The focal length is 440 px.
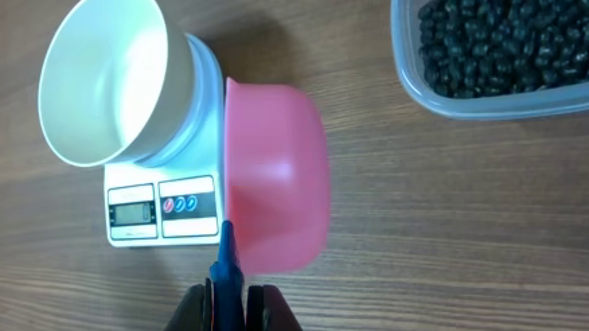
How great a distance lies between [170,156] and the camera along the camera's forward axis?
40.6 cm

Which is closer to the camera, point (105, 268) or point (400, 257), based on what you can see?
point (400, 257)

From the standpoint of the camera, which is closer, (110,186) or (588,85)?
(588,85)

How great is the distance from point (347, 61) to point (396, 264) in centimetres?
16.8

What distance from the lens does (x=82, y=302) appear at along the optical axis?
47.7cm

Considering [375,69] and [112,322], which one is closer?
[375,69]

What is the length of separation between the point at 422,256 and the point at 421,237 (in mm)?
13

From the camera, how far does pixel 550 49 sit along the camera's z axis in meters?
0.269

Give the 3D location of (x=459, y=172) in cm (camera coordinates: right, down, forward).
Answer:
(11.6, 0.5, 33.0)

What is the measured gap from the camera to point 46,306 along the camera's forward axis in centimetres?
50.4

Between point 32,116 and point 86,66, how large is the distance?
208 mm

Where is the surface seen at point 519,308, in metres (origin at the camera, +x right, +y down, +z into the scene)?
(0.143, 0.092, 0.306)

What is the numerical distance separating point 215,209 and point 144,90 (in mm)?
142

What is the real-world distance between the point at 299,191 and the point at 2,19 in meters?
0.735

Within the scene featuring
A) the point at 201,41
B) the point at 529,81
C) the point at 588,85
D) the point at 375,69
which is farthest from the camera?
the point at 201,41

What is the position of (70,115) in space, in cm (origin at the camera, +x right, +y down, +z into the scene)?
(-22.6, -5.1, 41.2)

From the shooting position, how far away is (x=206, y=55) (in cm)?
41.4

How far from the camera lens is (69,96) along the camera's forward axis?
0.414 m

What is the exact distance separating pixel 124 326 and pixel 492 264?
0.353m

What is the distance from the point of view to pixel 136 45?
0.423 m

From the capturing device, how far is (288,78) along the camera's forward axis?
398 millimetres

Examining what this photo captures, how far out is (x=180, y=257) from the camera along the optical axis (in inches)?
16.74

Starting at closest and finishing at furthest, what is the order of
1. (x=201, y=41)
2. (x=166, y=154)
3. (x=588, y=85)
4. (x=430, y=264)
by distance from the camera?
(x=588, y=85) < (x=430, y=264) < (x=166, y=154) < (x=201, y=41)
